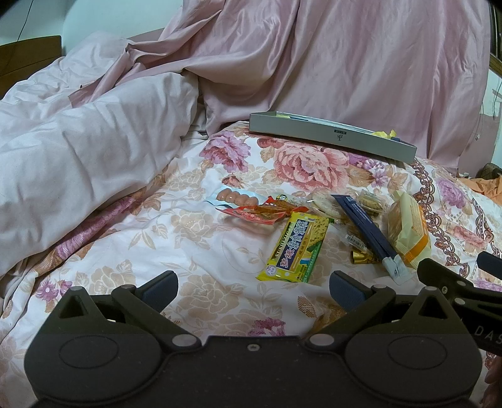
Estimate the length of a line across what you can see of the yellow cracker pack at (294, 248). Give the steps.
Physical size ≈ 5.0 cm
Opposite edges: (278, 240), (316, 260)
Size in the image = √((316 - 278)² + (260 - 240)²) = 43 px
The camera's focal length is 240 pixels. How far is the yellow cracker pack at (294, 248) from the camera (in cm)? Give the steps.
Depth = focal length · physical size / size in the image = 240 · 5.0 / 43 = 27.9 cm
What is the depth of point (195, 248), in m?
0.27
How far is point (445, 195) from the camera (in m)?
0.37
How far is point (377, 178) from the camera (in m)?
0.41
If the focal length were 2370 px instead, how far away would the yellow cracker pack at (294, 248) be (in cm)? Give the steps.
Depth = focal length · physical size / size in the image = 2370 · 5.0 / 43 = 275.6 cm
